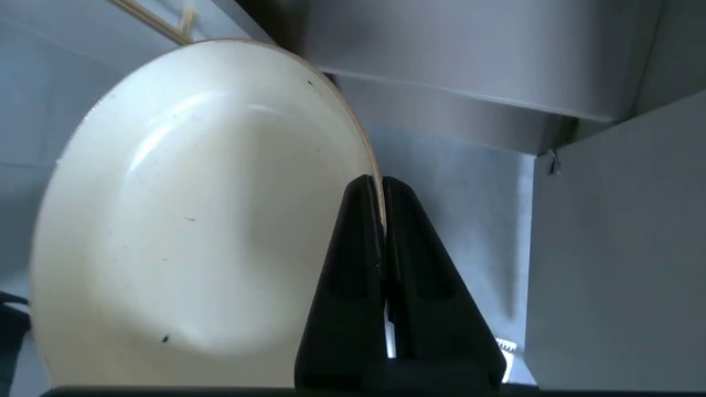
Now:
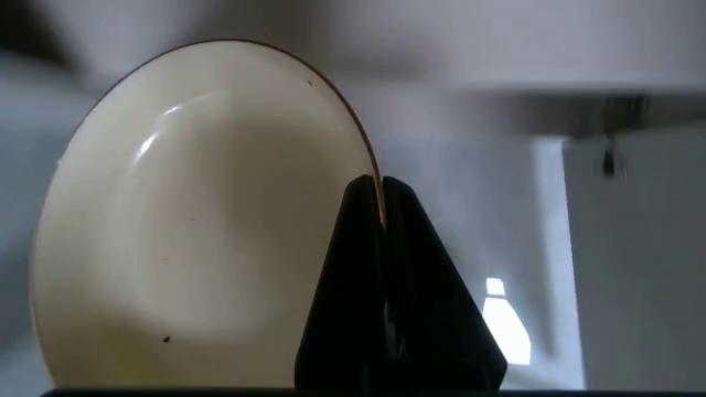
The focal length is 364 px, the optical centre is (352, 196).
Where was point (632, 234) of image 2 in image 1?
[559, 209]
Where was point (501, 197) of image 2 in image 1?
[489, 194]
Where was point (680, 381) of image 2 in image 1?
[567, 289]
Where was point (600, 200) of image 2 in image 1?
[548, 193]
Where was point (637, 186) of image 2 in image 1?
[563, 179]
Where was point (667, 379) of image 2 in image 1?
[563, 293]
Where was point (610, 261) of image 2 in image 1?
[548, 232]
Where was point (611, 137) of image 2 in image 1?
[555, 151]
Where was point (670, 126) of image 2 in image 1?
[578, 142]
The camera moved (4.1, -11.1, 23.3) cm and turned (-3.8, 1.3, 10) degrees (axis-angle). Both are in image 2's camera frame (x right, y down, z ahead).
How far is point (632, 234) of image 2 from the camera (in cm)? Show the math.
In image 1: (559, 209)
Lens distortion: small
Without the rotation = (559, 209) rotated by (3.8, -1.3, -10) degrees = (546, 150)
Parallax in x = 546 − 632 = -86 px
Pixels from centre = 546 − 352 = 194 px
Depth = (focal length × move right − pixels from centre × move ahead) / parallax = (364 × 4.1 − 194 × 23.3) / (-86) = (1492.4 − 4520.2) / (-86) = -3027.8 / (-86) = 35.2 cm
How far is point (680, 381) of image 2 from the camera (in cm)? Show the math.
In image 1: (567, 289)
Lens distortion: small
Without the rotation = (567, 289) rotated by (3.8, -1.3, -10) degrees = (564, 226)
Parallax in y = 226 − 381 = -155 px
Pixels from centre = 226 − 196 = 30 px
Depth = (focal length × move down − pixels from centre × move ahead) / parallax = (364 × (-11.1) − 30 × 23.3) / (-155) = (-4040.4 − 699) / (-155) = -4739.4 / (-155) = 30.6 cm
